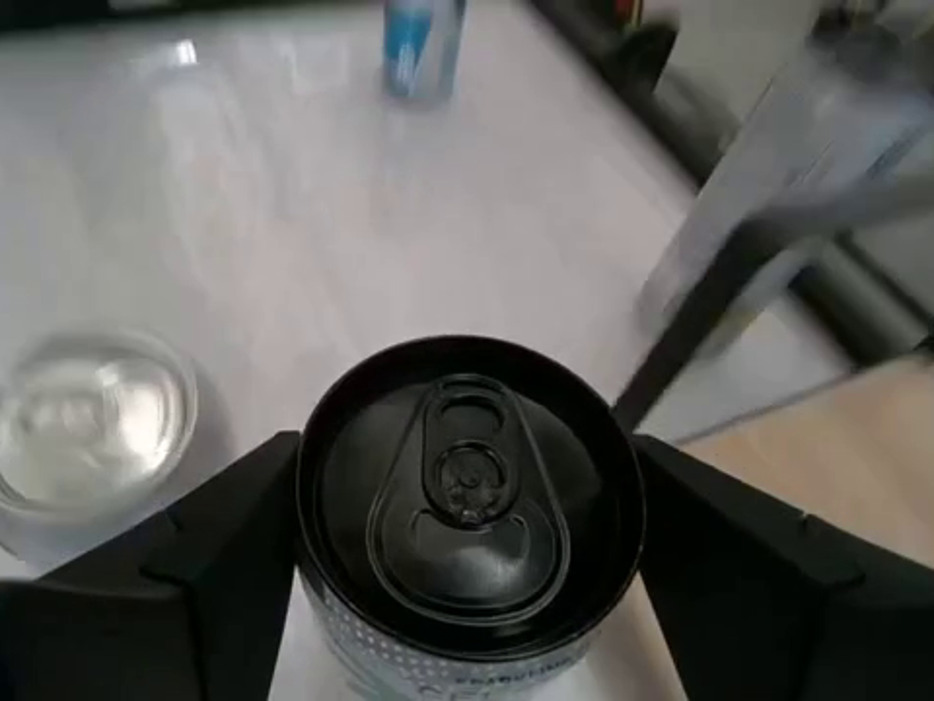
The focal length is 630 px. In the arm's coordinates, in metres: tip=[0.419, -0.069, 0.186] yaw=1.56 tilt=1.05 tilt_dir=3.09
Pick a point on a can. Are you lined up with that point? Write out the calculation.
Can: at (431, 71)
Spot straight below the gripper: (468, 461)
Error right in the picture ≈ 0.012 m (as if seen from straight overhead; perspective puts the point's pixel left of the landing spot)
Error up in the picture ≈ 0.368 m
Picture right, in the arm's axes = (cos(yaw), sin(yaw)) = (cos(1.56), sin(1.56)) = (0.011, 1.000)
Picture up, in the arm's axes = (-sin(yaw), cos(yaw)) = (-1.000, 0.011)
Move = error right × picture right + error up × picture up = 0.012 × (0.011, 1.000) + 0.368 × (-1.000, 0.011) = (-0.368, 0.016) m
New position = tip + move = (0.419, -0.069) + (-0.368, 0.016) = (0.051, -0.053) m
Distance to move = √((-0.368)² + 0.016²) = 0.368 m
Lined up (within 0.02 m)? 0.368 ≥ 0.02, so no
